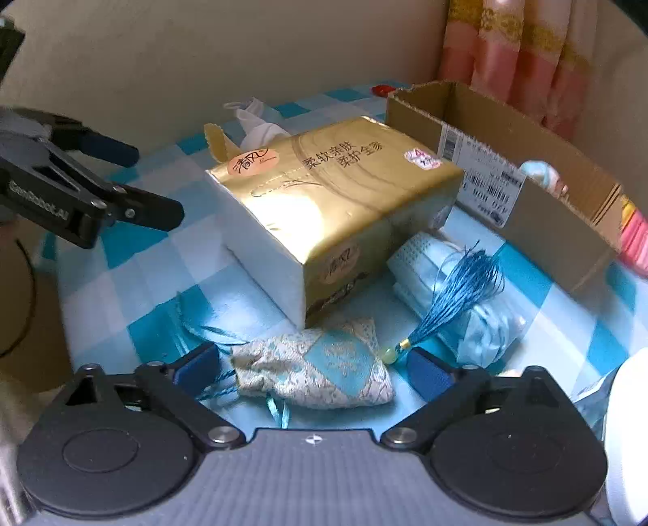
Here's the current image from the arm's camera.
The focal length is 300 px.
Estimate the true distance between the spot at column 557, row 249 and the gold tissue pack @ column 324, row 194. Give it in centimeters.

17.9 cm.

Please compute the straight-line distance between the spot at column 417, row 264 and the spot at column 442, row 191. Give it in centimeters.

4.6 cm.

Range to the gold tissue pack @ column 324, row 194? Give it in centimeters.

14.2 cm.

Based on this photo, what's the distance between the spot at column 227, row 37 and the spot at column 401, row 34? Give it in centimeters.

31.9 cm.

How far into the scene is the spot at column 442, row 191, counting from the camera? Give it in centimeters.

15.9 cm.

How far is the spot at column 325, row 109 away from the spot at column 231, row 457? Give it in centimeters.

38.9 cm.

